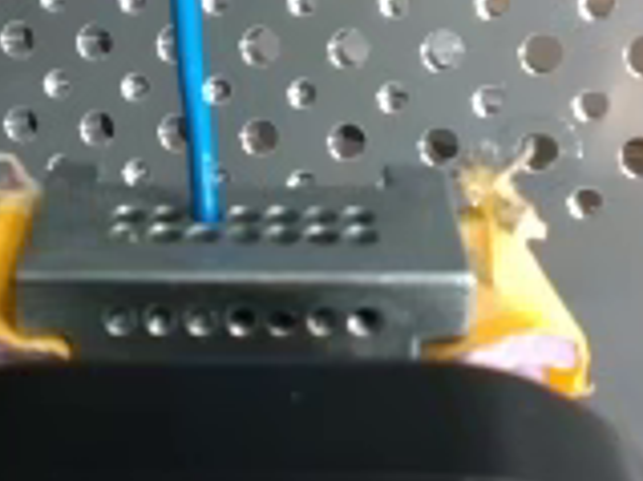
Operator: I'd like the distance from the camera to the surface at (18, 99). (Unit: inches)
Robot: Its depth is about 11.2 inches.
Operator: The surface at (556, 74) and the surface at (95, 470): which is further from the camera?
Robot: It would be the surface at (556, 74).
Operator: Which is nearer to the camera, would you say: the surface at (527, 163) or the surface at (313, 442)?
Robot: The nearer one is the surface at (313, 442).
